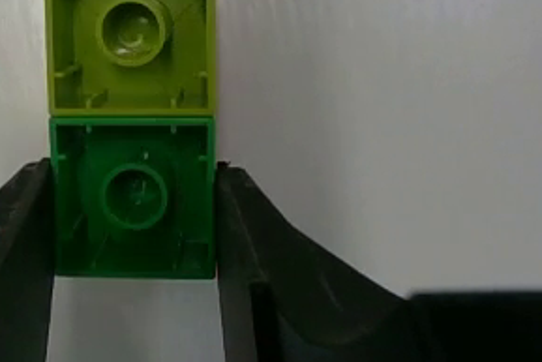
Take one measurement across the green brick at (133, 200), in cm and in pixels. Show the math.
True size ≈ 3.1 cm
Endpoints: (133, 119), (133, 276)
Size in pixels = 276 − 119 = 157 px
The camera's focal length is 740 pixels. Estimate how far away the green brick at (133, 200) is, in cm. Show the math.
Distance = focal length × true size / size in pixels = 740 × 3.1 / 157 = 14.6 cm
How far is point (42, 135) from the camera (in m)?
0.19
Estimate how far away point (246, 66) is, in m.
0.19
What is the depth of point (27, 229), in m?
0.12
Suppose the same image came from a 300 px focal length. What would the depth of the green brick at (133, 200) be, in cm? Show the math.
Distance = focal length × true size / size in pixels = 300 × 3.1 / 157 = 5.9 cm
